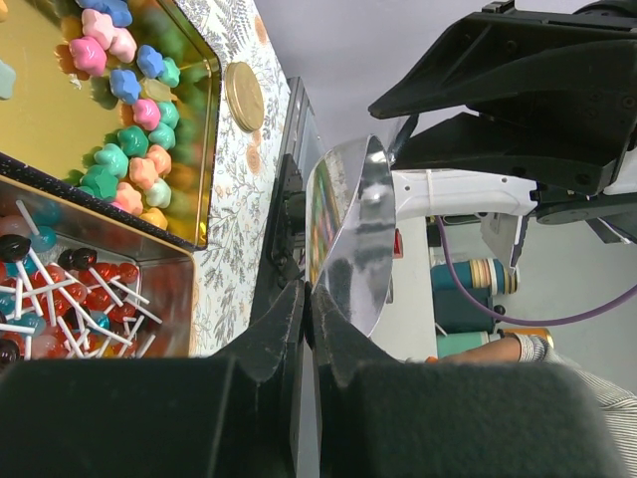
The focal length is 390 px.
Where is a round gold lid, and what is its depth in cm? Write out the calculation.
Location: (244, 95)
Endpoints: (234, 63), (254, 130)
Apparent span = √((254 − 234)² + (130 − 63)²) = 70 px
Actual span ≈ 7.9 cm
Depth = focal length × actual span ÷ apparent span = 390 × 7.9 ÷ 70 = 44.0 cm
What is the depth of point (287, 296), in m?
0.12
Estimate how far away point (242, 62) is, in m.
0.47
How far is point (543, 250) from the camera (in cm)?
284.9
